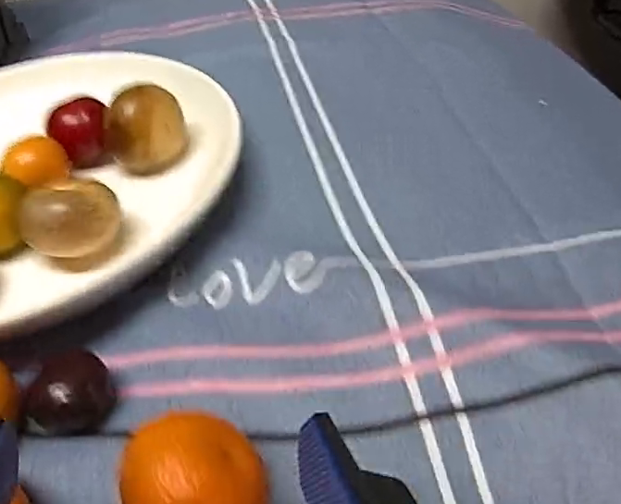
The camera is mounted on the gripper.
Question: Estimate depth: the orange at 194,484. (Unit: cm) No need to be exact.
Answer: It's 13 cm away.

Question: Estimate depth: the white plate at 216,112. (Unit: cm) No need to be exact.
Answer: It's 29 cm away.

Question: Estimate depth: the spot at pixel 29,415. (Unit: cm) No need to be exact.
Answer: It's 17 cm away.

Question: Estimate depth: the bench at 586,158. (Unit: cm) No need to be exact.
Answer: It's 29 cm away.

